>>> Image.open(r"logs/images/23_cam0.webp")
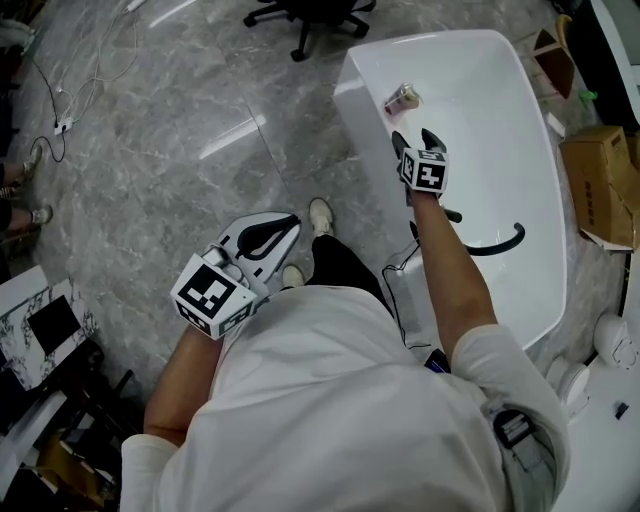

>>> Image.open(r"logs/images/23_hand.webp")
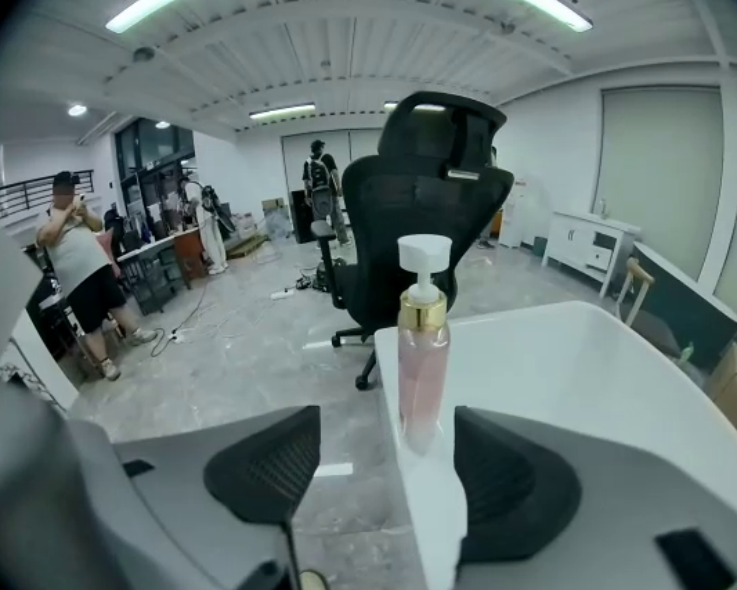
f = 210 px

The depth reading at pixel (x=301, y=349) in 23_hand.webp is 127.9 centimeters.
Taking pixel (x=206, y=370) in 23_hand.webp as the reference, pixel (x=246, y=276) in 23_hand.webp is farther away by 151.8 centimeters.
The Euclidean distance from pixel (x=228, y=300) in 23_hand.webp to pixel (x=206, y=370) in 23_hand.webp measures 106.8 centimeters.
